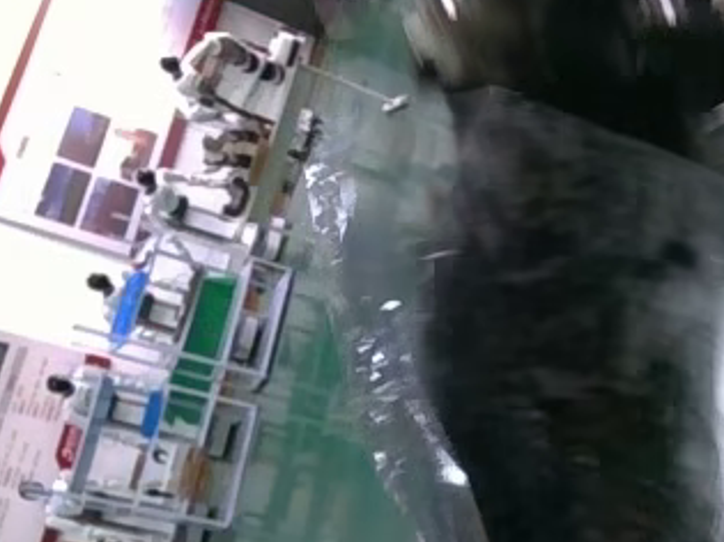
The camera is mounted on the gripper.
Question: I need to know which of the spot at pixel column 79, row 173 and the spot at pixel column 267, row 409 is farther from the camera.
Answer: the spot at pixel column 79, row 173

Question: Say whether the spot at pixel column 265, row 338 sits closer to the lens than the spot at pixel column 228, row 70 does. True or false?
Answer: false

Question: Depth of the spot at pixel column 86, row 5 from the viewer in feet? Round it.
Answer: 24 ft

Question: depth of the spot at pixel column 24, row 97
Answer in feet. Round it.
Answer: 24 ft

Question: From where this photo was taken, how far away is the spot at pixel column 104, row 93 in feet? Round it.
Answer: 24 ft

